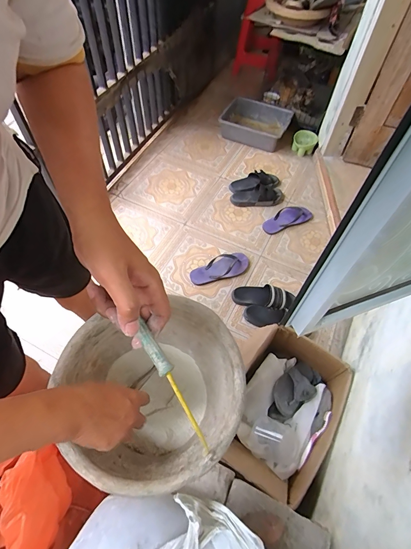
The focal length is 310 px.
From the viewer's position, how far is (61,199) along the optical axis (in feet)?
1.095

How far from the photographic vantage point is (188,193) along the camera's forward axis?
67.79 inches

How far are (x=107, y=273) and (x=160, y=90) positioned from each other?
2.040 metres

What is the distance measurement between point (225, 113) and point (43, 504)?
2.341 metres

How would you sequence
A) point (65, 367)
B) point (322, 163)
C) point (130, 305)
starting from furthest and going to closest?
point (322, 163) > point (65, 367) > point (130, 305)

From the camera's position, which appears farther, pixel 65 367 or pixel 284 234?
pixel 284 234

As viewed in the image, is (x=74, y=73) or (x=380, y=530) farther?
(x=380, y=530)

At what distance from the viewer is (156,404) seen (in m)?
0.609

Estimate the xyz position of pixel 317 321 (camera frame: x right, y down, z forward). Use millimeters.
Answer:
(195, 81, 540)

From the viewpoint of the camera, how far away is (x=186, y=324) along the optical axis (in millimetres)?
571

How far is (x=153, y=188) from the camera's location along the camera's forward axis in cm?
175.2

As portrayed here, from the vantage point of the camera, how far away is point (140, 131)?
1.843 metres

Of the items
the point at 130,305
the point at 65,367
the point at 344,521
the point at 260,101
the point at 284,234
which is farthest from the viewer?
the point at 260,101

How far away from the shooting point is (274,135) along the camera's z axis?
2.030 meters

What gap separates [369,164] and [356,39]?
69.8 cm

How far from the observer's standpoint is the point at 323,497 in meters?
0.775

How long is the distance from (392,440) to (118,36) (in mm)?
1839

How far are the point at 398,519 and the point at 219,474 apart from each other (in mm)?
315

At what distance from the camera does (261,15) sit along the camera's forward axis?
217.6cm

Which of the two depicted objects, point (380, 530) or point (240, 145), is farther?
point (240, 145)

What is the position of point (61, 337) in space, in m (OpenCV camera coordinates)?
(-0.611, 0.266, 1.309)

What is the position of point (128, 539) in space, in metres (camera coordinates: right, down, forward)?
(-0.120, 0.415, 0.486)

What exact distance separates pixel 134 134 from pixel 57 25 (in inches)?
62.06
